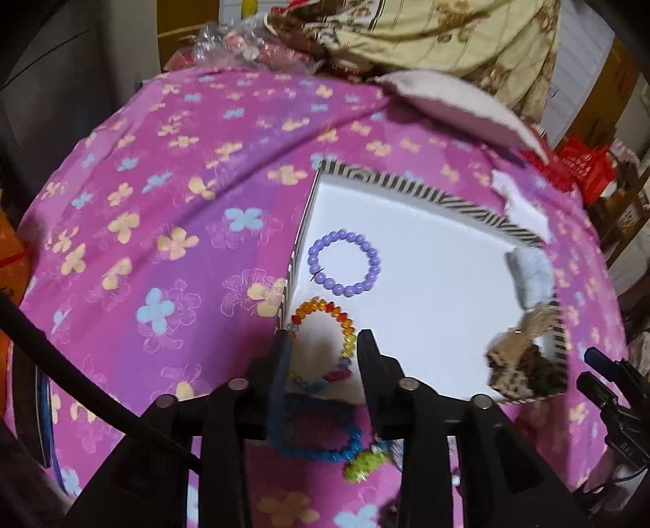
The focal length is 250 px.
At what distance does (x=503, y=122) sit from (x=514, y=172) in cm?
12.2

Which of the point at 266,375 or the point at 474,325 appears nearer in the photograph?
the point at 266,375

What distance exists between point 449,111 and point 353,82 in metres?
0.405

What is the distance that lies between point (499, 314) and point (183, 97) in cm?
65.6

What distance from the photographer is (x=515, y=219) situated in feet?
1.066

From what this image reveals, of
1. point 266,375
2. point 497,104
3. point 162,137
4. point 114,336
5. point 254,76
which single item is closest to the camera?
point 266,375

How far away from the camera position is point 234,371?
0.173 meters

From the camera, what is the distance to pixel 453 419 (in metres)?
0.060

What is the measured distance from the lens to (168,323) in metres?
0.179

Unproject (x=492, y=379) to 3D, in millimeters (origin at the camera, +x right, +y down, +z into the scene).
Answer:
(168, 107, 194)

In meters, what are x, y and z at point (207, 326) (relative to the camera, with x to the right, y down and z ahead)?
(-0.097, 0.044, 0.186)

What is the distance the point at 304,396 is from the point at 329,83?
62.9 cm

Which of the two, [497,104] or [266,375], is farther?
[497,104]

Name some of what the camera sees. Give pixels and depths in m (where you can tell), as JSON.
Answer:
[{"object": "green trinket", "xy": [365, 461], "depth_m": 0.148}, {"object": "purple bead bracelet", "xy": [345, 261]}, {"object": "pink floral cloth", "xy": [170, 228], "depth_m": 0.214}, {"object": "pale blue scrunchie", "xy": [528, 278], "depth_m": 0.239}, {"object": "blue bead bracelet", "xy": [316, 430]}, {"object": "rainbow bead bracelet", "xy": [325, 341]}]

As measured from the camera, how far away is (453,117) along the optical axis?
0.395 m

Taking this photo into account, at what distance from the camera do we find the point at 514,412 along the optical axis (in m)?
0.182

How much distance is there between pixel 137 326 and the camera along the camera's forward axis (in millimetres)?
170

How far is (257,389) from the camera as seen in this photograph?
80 mm
